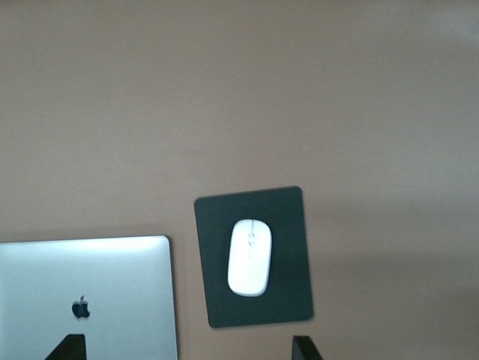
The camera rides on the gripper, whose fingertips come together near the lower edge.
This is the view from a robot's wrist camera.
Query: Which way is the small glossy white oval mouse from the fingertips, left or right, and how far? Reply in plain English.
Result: It's 69mm right.
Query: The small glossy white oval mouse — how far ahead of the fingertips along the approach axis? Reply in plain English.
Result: Looks like 359mm.
